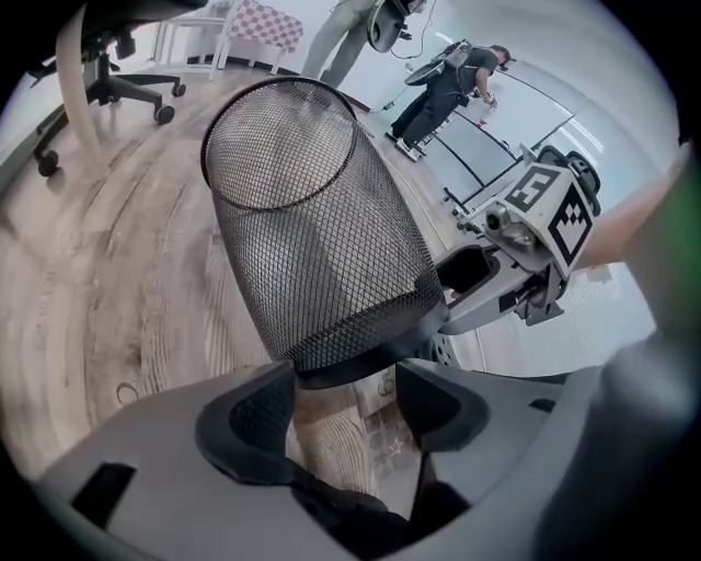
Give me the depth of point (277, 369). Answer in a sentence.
From the look of it, point (277, 369) is 3.0 inches from the camera.
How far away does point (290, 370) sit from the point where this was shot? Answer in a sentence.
The distance from the camera to point (290, 370) is 3.3 inches.
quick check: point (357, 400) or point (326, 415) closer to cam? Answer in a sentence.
Between point (357, 400) and point (326, 415), the lens is nearest to point (326, 415).
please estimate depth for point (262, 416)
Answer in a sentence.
The depth at point (262, 416) is 2.2 inches.
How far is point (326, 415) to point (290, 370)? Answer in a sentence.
Point (326, 415) and point (290, 370) are 7.5 inches apart.
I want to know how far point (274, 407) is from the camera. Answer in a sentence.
Looking through the camera, point (274, 407) is about 2.6 inches away.
